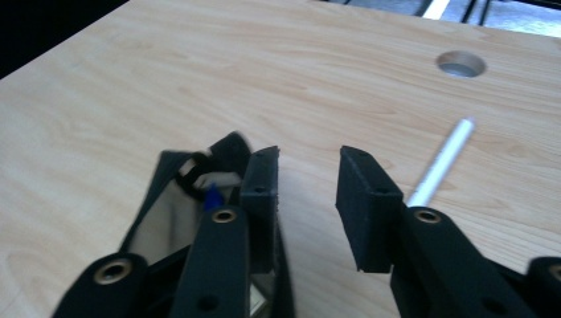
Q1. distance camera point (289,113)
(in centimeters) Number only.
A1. 30.1

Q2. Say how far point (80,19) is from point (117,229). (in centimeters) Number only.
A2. 60.3

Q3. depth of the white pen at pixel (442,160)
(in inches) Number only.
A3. 9.2

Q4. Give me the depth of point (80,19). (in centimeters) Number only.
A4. 62.1

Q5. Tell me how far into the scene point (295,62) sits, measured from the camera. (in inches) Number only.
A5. 13.9

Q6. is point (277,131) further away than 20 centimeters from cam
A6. yes

